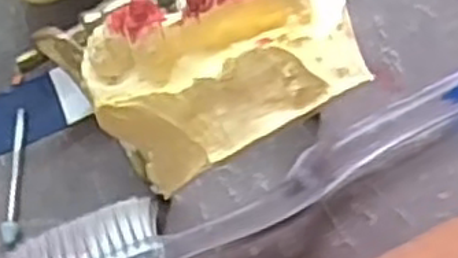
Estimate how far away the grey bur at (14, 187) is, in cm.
23.8
